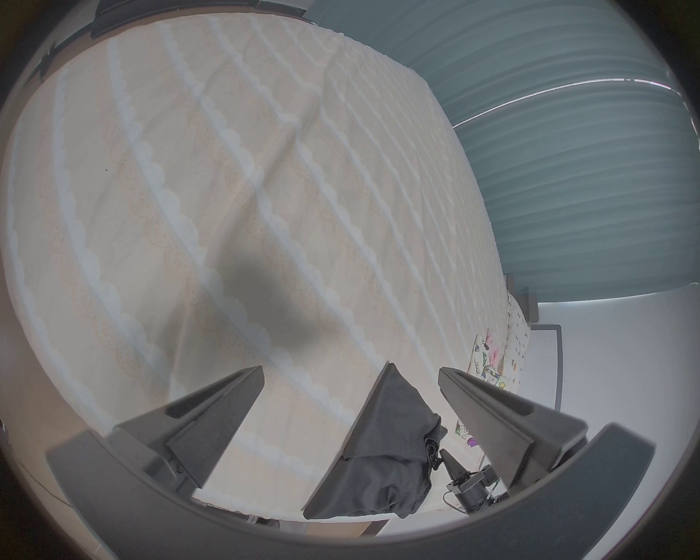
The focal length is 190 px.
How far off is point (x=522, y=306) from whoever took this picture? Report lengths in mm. ~1315 mm
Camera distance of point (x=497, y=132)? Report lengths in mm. ~812 mm
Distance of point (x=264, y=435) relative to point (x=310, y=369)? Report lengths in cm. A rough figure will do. ~8 cm
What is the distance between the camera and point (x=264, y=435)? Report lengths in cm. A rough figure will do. ~13 cm
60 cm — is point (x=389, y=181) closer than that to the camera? yes
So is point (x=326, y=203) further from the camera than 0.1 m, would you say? yes
